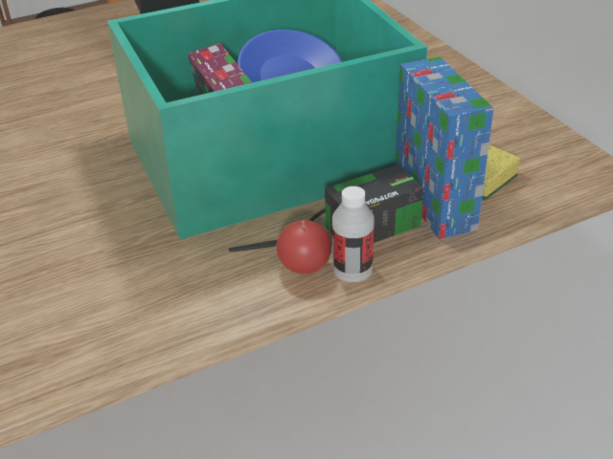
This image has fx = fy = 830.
**What's the camera's distance to the bottle at (352,237)?**
1083 millimeters

**Depth estimate for the box at (385,201), please.**
1158 millimeters

**Camera distance of the point at (151,98)?**
1104 millimeters

